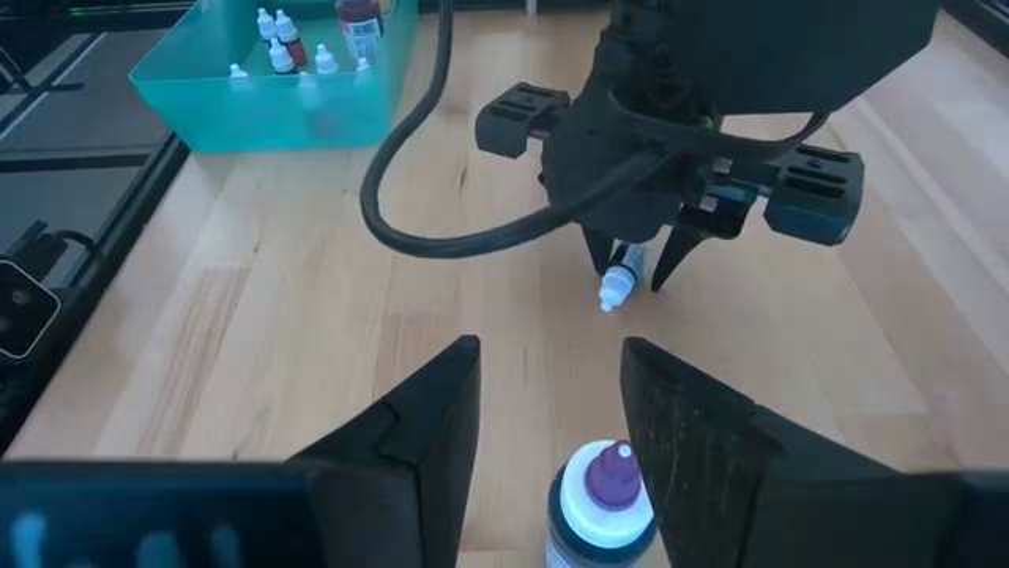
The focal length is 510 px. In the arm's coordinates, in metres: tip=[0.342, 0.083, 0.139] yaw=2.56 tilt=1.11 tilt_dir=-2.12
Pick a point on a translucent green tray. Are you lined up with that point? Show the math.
Translucent green tray: at (268, 111)
Spot straight below the gripper: (550, 522)
Gap right in the image ≈ -0.195 m
Gap up in the image ≈ 0.295 m
Image right, in the arm's axes = (cos(yaw), sin(yaw)) = (cos(2.56), sin(2.56)) = (-0.836, 0.549)
Image up, in the arm's axes = (-sin(yaw), cos(yaw)) = (-0.549, -0.836)
Move = gap right × image right + gap up × image up = -0.195 × (-0.836, 0.549) + 0.295 × (-0.549, -0.836) = (0.001, -0.354) m
Target = tip + move = (0.342, 0.083) + (0.001, -0.354) = (0.343, -0.271) m
Distance to move = √(0.001² + (-0.354)²) = 0.354 m
Lined up (within 0.02 m)? 0.354 ≥ 0.02, so no
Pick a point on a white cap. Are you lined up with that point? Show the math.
White cap: at (323, 54)
Spot straight below the gripper: (550, 522)
Gap right in the image ≈ -0.166 m
Gap up in the image ≈ 0.366 m
Image right, in the arm's axes = (cos(yaw), sin(yaw)) = (cos(2.56), sin(2.56)) = (-0.836, 0.549)
Image up, in the arm's axes = (-sin(yaw), cos(yaw)) = (-0.549, -0.836)
Move = gap right × image right + gap up × image up = -0.166 × (-0.836, 0.549) + 0.366 × (-0.549, -0.836) = (-0.062, -0.397) m
Target = tip + move = (0.342, 0.083) + (-0.062, -0.397) = (0.280, -0.314) m
Distance to move = √((-0.062)² + (-0.397)²) = 0.402 m
Lined up (within 0.02 m)? 0.402 ≥ 0.02, so no
